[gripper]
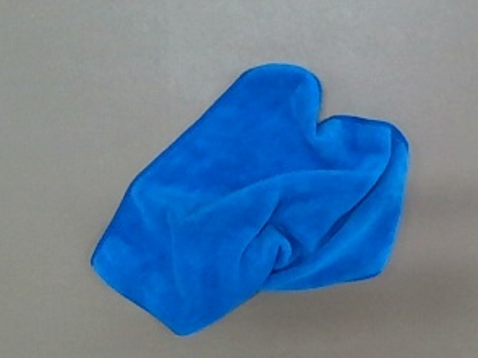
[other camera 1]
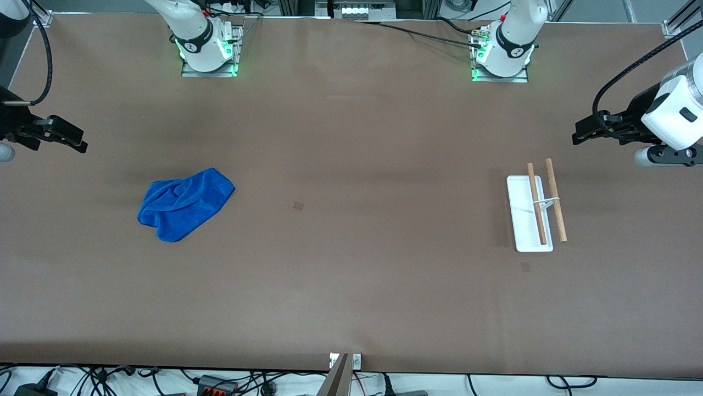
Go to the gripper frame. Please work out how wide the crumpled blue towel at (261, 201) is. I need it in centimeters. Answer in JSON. {"result_cm": 25.8}
